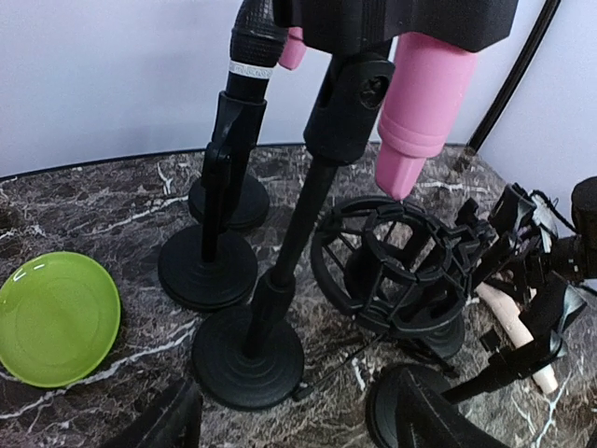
The camera sees the green plate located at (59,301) at a depth of 26.3cm.
The stand located at (247,350) appears at a camera distance of 26.5cm.
Measured at the fingertips, my distance to the base disc located at (243,383) is 19.4cm.
For the fingers to line up with the stand located at (247,350), the hand should shift 4.1cm left.
Measured left/right from the fingertips, the green plate sits 24.2cm left.
